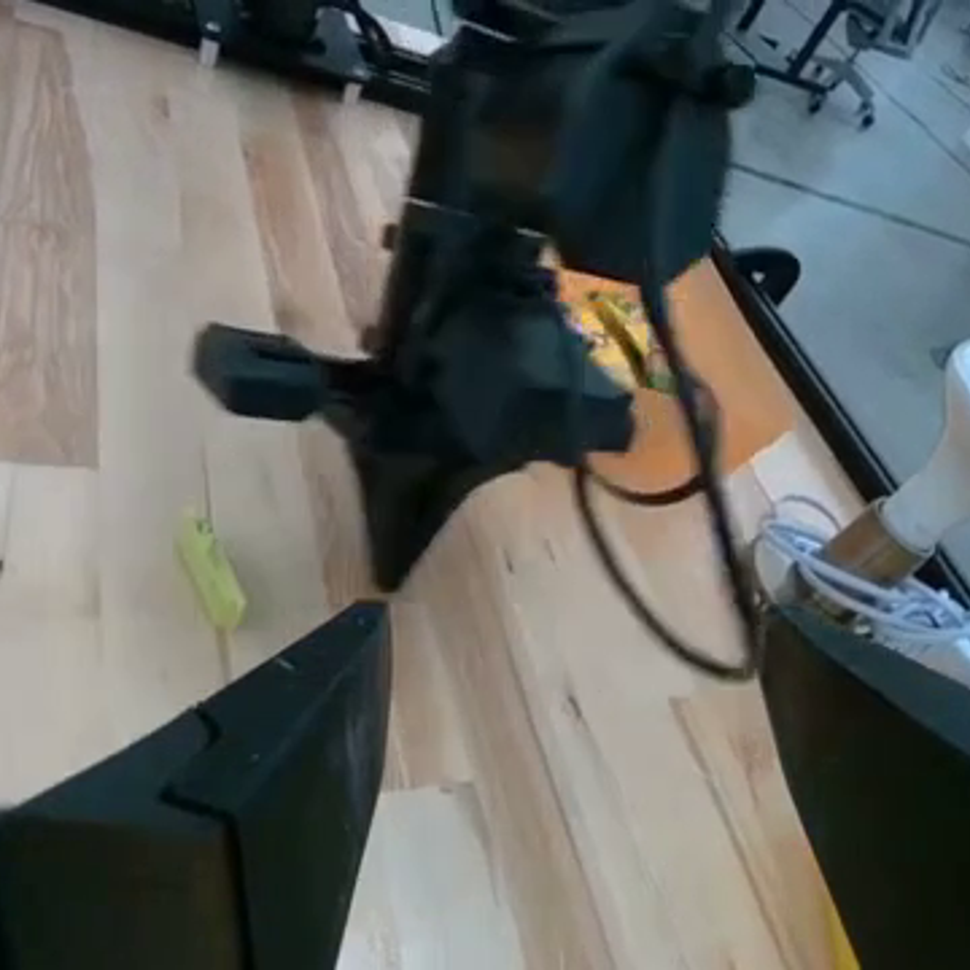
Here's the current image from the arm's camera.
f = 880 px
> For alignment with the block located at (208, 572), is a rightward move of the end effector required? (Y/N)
N
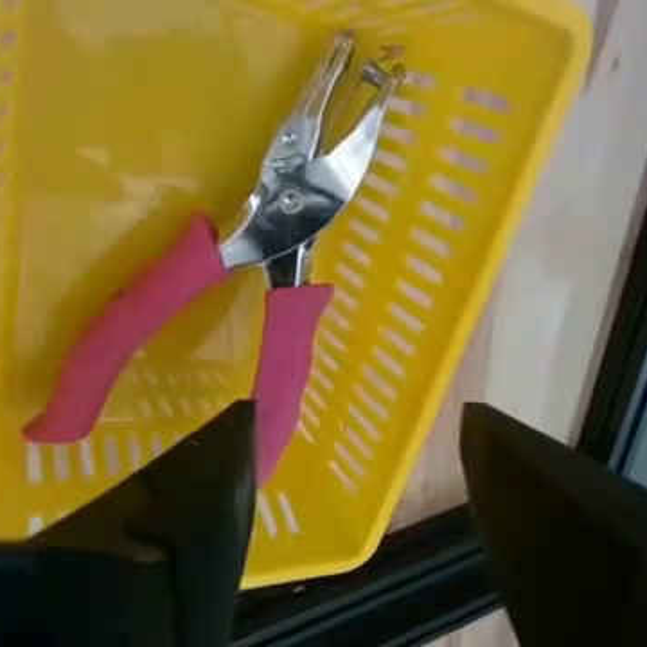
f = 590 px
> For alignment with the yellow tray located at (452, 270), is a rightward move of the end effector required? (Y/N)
Y
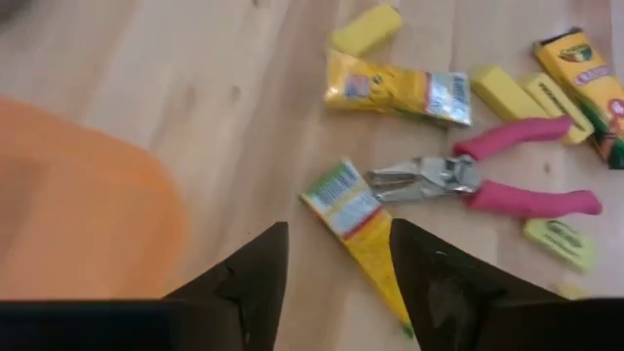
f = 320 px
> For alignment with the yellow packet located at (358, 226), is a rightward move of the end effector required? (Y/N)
Y
